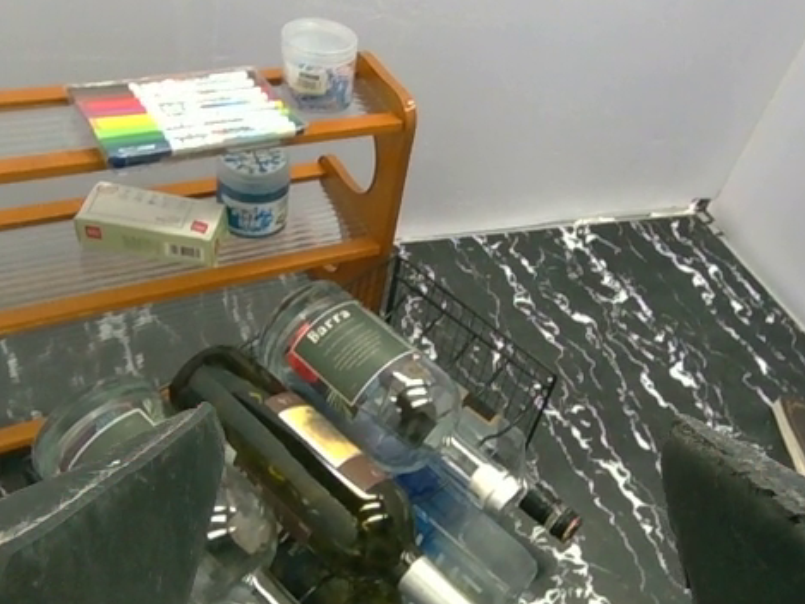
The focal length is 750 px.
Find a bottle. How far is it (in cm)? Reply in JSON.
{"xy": [338, 505], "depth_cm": 49.2}
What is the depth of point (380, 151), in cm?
65.7
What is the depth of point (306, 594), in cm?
55.9
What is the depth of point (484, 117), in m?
0.923
